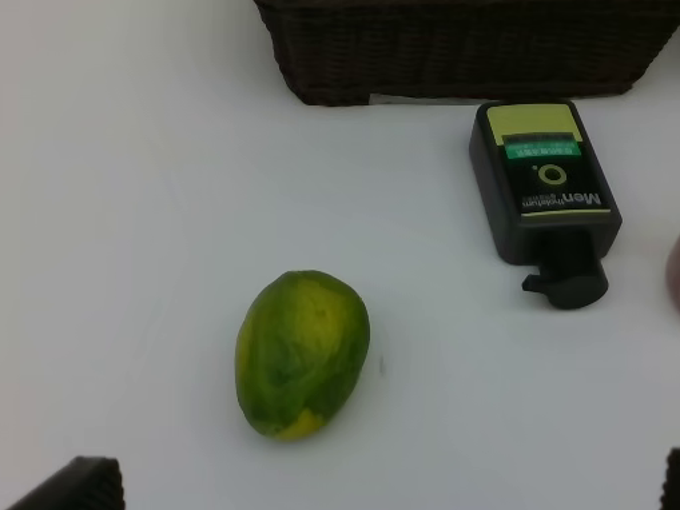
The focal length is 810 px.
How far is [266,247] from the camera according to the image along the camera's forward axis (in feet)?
1.518

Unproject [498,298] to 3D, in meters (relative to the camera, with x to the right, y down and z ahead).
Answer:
(0.088, 0.024, 0.447)

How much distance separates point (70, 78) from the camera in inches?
21.30

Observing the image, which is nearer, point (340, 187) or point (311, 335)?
point (311, 335)

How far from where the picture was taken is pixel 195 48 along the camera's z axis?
0.566 meters

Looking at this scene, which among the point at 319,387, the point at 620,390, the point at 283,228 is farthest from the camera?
the point at 283,228

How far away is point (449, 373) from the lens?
0.416m

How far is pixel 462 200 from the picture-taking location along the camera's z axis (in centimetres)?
49.1

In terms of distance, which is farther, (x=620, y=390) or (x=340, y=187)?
(x=340, y=187)

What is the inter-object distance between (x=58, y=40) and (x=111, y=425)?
29.4cm

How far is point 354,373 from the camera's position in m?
0.372

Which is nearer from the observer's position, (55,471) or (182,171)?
(55,471)

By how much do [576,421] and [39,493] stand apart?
1.111ft

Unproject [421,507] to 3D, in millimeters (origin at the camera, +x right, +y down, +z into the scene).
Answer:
(38, 117, 372)

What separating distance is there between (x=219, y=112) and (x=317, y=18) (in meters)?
0.099

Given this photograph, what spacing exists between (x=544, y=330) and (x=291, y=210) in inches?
6.35

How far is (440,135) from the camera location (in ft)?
1.727

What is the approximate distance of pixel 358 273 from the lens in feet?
1.490

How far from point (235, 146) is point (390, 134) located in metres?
0.099

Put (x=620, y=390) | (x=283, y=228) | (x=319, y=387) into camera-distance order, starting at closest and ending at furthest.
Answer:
(x=319, y=387) → (x=620, y=390) → (x=283, y=228)

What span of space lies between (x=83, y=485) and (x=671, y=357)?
15.08 inches

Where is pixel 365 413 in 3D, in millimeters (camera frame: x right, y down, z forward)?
(13, 79, 400)

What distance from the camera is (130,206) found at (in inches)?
18.78
